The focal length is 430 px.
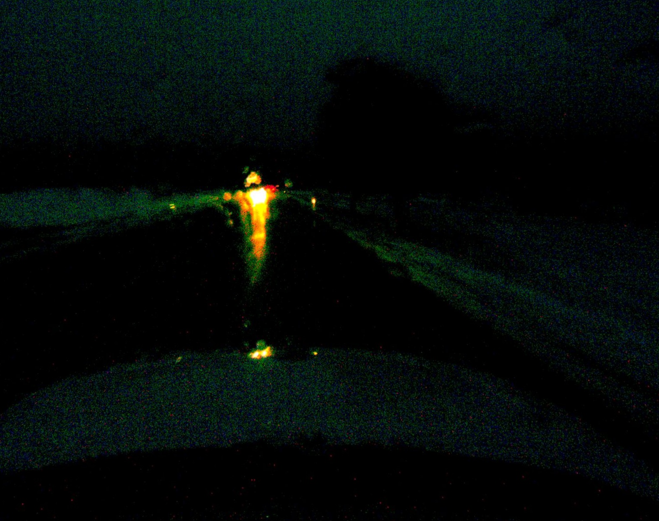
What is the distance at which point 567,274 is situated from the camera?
35.7 ft

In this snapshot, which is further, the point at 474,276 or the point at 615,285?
the point at 615,285

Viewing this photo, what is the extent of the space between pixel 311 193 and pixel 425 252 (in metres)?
16.9

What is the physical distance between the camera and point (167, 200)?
25.9 m

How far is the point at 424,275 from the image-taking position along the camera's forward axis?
777 cm

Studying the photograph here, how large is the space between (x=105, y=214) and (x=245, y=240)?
16889 mm

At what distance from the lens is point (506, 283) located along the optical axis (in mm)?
8351

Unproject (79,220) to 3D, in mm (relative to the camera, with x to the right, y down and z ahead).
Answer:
(-12956, -1867, 20793)

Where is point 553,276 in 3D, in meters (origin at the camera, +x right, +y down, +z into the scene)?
(4.61, 0.26, 9.90)

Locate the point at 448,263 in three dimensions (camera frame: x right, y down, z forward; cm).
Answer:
(250, 2, 975)

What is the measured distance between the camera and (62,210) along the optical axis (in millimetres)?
23808

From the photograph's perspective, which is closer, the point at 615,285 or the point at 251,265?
the point at 251,265

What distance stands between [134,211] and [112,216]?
16.2 feet

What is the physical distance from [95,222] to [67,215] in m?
2.61

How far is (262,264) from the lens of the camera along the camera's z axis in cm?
851

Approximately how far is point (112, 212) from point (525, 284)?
83.2ft

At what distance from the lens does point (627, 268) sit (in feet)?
44.7

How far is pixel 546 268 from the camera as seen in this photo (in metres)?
11.9

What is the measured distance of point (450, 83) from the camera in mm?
16588

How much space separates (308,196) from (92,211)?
1373 cm
